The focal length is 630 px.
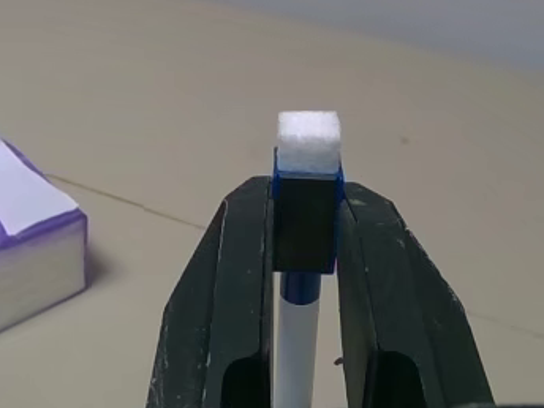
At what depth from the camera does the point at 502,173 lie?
0.636 meters

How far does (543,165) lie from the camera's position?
665 mm

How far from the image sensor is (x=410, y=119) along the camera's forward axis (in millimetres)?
718

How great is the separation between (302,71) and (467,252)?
37.6 cm

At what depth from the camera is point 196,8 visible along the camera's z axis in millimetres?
979

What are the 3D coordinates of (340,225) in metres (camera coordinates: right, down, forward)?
(0.012, 0.003, 0.108)

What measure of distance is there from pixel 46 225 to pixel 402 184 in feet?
1.121

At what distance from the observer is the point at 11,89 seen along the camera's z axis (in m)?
0.634

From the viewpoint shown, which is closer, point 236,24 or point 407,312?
point 407,312

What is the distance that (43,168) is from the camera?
51.5cm

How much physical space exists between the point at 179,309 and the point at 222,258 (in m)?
0.012

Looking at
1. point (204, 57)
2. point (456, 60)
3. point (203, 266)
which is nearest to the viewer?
point (203, 266)

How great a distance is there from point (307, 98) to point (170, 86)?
0.161 meters

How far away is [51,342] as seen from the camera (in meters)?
0.364

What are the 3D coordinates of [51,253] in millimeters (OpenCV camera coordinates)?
(-130, 29, 366)

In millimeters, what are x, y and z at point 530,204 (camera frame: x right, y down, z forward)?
(237, 0, 586)

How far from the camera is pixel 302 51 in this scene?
869 mm

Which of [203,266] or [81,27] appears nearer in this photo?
[203,266]

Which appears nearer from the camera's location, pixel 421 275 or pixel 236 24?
pixel 421 275

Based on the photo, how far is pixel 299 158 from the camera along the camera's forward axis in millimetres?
111

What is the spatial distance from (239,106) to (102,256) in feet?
0.964

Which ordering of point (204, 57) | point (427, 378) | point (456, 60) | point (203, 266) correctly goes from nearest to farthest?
point (427, 378), point (203, 266), point (204, 57), point (456, 60)

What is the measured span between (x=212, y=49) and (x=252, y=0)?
0.527 metres
